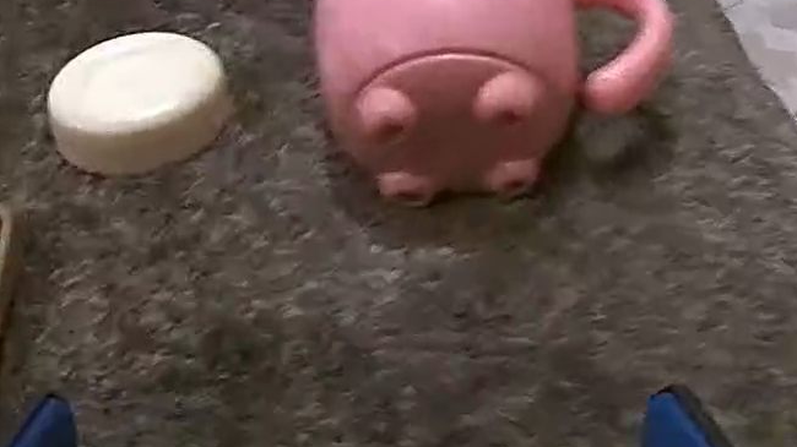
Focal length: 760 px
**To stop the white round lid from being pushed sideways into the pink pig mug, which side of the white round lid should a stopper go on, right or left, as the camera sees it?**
right

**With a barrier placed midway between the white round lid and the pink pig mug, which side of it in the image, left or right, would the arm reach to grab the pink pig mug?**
right

